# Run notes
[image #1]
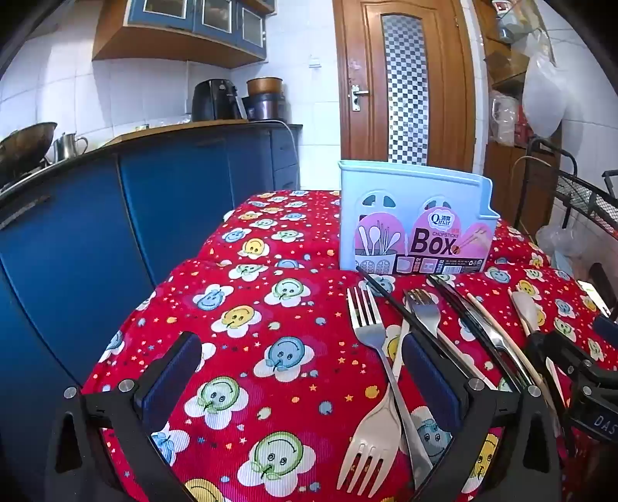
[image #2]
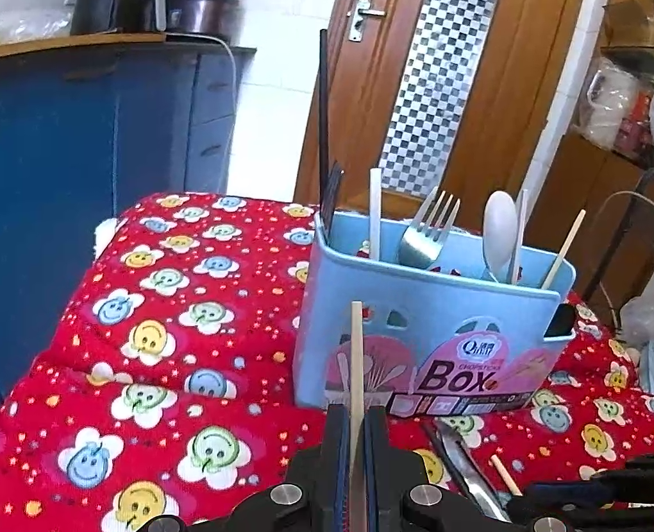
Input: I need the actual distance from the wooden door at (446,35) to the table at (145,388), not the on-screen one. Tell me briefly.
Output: Estimated: 56.9 inches.
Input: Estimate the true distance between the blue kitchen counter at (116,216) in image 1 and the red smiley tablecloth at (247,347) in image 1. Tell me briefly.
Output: 21.5 inches or so.
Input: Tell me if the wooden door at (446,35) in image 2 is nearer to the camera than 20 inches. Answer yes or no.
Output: no
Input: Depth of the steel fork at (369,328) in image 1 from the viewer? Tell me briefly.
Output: I'd estimate 6.8 inches.
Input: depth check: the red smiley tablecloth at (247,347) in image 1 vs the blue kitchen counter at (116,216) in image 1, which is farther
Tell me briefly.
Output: The blue kitchen counter is the farther one.
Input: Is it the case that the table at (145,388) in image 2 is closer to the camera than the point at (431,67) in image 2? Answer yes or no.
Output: yes
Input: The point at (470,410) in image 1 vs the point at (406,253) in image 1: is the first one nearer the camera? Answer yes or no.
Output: yes
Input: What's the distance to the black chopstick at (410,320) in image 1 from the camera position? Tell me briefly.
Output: Depth: 6.7 inches.
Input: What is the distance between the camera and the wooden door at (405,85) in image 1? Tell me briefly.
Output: Its depth is about 40.5 inches.
